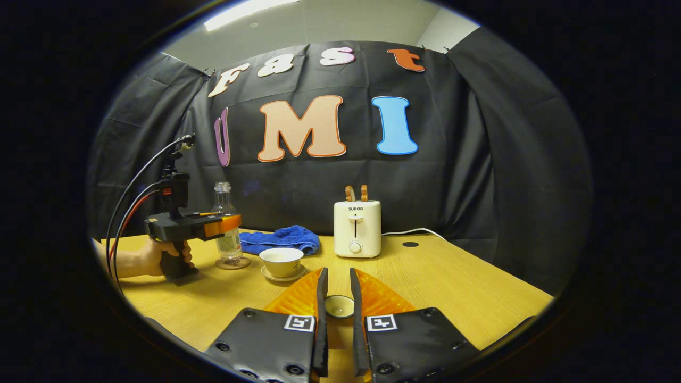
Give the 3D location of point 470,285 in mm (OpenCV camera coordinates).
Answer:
(240, 188, 202)

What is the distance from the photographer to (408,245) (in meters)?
0.518

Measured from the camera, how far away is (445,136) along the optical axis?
1.875 feet

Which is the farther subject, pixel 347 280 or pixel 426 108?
pixel 426 108

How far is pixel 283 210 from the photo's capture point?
27.91 inches

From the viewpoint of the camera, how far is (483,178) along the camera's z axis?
52.5 cm

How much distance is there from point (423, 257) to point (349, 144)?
52.0 centimetres

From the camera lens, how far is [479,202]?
21.40 inches

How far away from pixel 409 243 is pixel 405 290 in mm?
313

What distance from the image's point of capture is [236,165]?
2.260 ft

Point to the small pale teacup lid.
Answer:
[339, 306]

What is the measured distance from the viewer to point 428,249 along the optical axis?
0.453m

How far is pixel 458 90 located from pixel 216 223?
1.084m

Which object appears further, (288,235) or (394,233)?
(394,233)

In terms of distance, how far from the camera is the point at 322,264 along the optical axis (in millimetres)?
399

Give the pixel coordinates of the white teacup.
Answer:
(281, 261)

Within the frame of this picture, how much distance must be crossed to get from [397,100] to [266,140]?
1.986ft

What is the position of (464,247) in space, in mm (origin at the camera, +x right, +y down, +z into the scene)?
(538, 253, 567)

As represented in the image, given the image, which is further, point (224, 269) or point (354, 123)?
point (354, 123)
